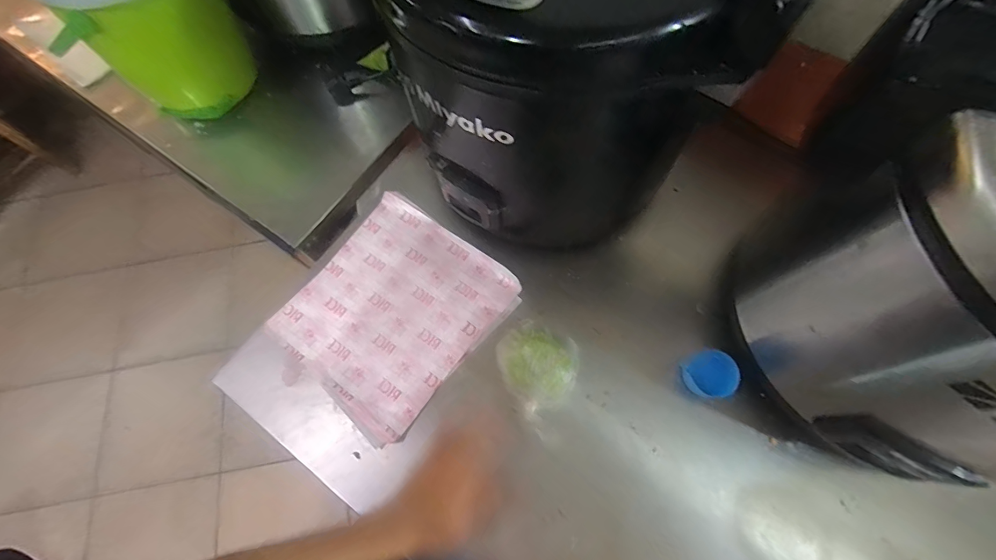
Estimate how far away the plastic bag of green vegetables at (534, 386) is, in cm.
54.9
